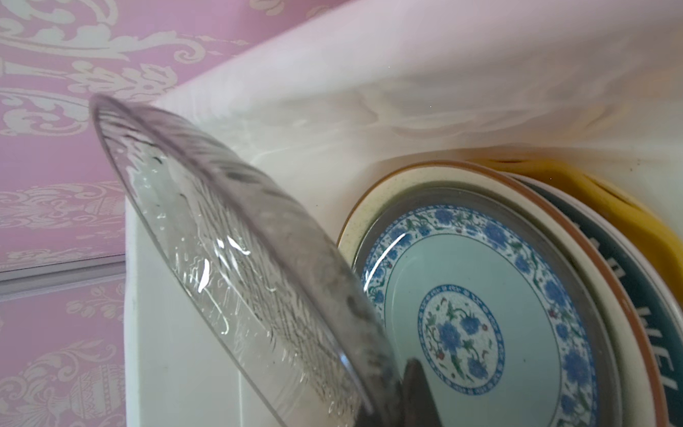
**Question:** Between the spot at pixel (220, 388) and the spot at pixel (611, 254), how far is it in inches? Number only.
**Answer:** 8.2

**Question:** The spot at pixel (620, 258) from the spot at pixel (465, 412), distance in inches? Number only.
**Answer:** 4.4

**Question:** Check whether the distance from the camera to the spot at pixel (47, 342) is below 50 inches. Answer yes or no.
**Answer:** Yes.

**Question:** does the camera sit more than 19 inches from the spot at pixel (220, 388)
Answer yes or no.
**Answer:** No.

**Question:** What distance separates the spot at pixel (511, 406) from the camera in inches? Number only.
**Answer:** 6.5

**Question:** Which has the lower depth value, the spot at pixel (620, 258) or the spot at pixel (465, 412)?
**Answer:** spot at pixel (620, 258)

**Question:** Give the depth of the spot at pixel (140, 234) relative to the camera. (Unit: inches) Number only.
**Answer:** 7.1

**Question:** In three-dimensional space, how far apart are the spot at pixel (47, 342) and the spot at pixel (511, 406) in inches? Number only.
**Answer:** 32.0

